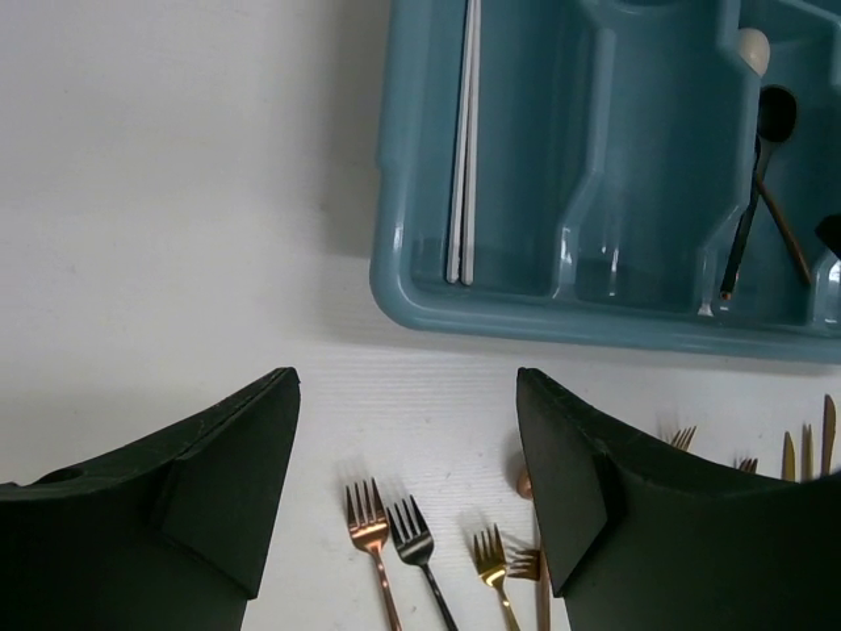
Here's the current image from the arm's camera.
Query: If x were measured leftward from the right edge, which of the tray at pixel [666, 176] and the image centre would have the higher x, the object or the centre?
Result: the centre
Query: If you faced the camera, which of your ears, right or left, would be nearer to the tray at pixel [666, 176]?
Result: left
